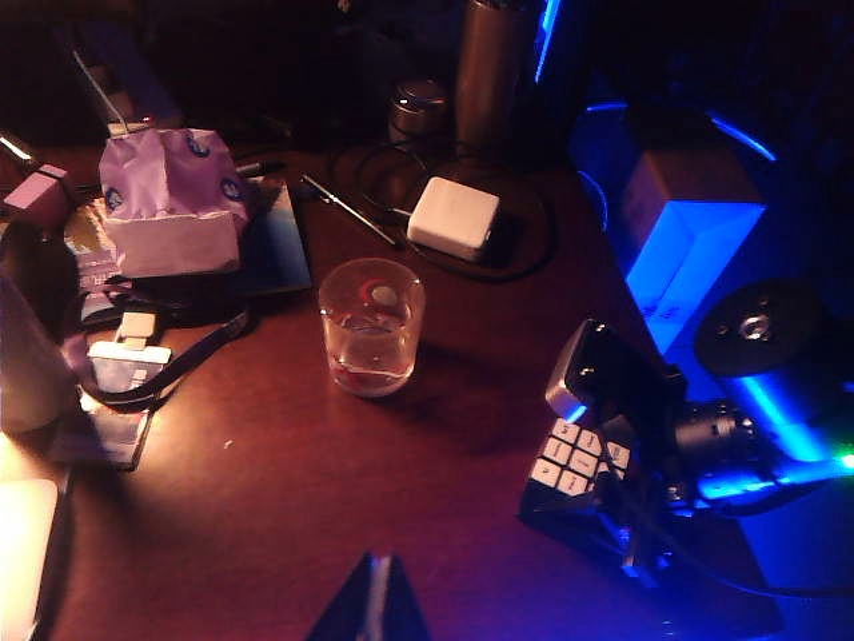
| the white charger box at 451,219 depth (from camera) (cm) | 60.2 |
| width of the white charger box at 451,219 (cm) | 7.8 |
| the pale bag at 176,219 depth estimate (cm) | 48.7 |
